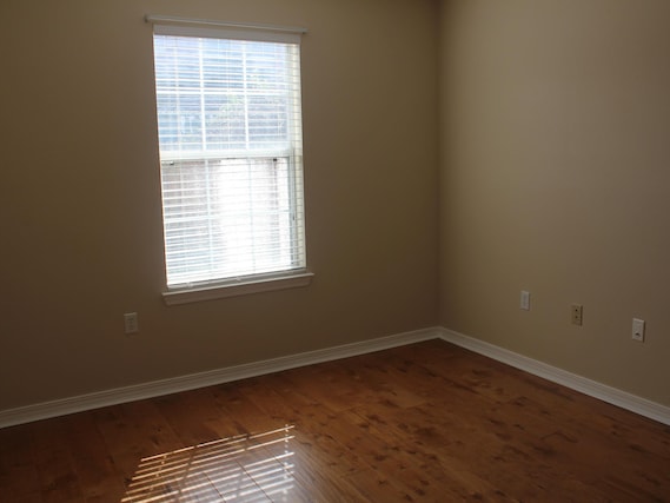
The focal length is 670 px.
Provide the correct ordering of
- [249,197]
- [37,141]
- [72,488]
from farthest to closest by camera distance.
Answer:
[249,197]
[37,141]
[72,488]

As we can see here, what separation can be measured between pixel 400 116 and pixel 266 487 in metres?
2.53

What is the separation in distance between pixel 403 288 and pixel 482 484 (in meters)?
1.96

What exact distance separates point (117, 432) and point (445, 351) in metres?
2.09

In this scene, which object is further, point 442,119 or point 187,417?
point 442,119

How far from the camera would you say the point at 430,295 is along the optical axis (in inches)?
182

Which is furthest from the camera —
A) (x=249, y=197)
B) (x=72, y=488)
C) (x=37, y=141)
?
(x=249, y=197)

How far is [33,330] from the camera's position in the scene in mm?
3403

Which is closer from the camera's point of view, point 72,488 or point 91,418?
point 72,488

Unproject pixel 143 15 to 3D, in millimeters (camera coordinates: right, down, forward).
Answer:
(-979, -1202, 3456)

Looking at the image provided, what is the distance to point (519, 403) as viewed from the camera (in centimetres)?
346

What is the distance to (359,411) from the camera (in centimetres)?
344

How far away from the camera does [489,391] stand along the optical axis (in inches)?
143

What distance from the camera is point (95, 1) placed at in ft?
11.0

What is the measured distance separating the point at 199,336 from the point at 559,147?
7.36 ft

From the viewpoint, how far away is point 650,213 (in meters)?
3.14

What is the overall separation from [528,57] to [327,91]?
45.9 inches

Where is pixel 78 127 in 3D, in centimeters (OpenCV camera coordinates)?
(-128, -62, 338)

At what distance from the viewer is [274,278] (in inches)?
158

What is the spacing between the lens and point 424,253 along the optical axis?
4554 mm

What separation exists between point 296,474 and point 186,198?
1655 millimetres

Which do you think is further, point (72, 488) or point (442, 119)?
point (442, 119)

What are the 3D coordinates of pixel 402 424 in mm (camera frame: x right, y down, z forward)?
(327, 842, 3265)
